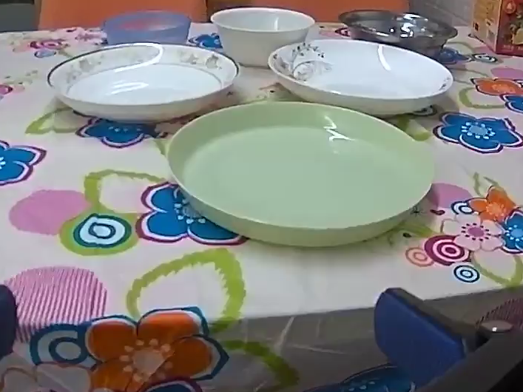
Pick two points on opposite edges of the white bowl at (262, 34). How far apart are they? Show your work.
Physical size ≈ 9.8 cm
Opposite edges: (219, 37), (309, 37)
Apparent size = 309 - 219 = 90 px
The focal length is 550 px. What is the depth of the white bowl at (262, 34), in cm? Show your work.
Depth = focal length × physical size / apparent size = 550 × 9.8 / 90 = 59.9 cm
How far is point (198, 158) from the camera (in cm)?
40.4
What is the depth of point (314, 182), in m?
0.378
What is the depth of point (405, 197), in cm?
34.8
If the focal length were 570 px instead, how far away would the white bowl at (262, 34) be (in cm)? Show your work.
Depth = focal length × physical size / apparent size = 570 × 9.8 / 90 = 62.1 cm
